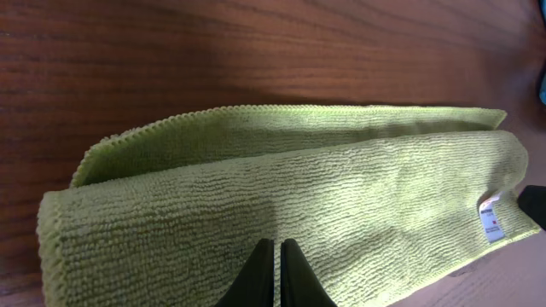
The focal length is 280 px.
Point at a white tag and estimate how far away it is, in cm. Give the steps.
Position in the image: (490, 222)
Edges: (489, 198), (493, 241)
Size in pixels = sqrt((493 - 489)^2 + (241 - 198)^2) = 43 px
Real size: about 3.1 cm
Distance from the camera = focal length * real size / size in pixels = 280 * 3.1 / 43 = 20.2 cm
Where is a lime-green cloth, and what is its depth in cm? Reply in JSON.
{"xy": [361, 180], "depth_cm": 13.3}
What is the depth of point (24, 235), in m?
0.091
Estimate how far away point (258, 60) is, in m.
0.141
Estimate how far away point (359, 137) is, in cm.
16.6
